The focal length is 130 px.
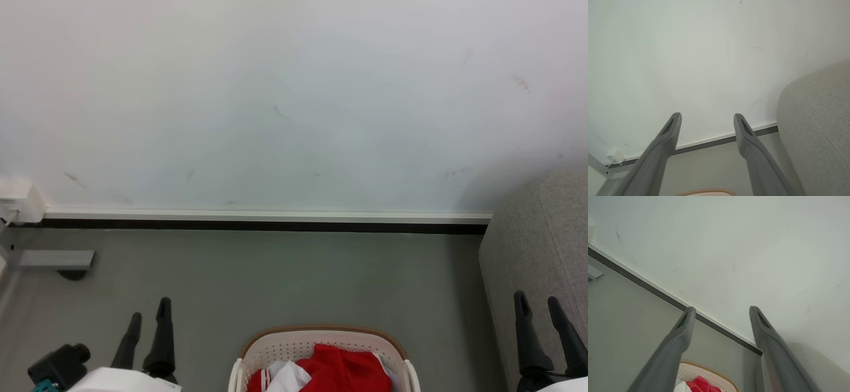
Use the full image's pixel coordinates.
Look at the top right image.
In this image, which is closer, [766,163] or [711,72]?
[766,163]

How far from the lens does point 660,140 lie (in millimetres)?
77

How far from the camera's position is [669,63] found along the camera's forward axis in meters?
0.55

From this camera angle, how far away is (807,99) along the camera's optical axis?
341 millimetres

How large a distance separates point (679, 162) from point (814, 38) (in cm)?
87.0

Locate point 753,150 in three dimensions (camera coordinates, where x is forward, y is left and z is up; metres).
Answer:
(0.078, -0.020, -0.031)

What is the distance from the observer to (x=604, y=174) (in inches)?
27.48

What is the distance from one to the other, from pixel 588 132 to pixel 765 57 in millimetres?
1097

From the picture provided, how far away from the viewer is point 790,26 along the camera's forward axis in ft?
1.59

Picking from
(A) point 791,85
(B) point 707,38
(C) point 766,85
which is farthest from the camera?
(C) point 766,85

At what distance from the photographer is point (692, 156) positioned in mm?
756

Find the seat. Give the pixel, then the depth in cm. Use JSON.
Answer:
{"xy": [835, 122], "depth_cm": 25.8}

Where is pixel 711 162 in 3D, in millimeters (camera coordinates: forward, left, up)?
(683, 43, -343)

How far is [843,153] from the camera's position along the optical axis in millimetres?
216

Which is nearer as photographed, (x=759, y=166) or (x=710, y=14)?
(x=759, y=166)

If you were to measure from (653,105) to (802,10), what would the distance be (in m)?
0.71

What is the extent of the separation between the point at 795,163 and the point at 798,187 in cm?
17.9

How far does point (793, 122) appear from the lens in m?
0.35
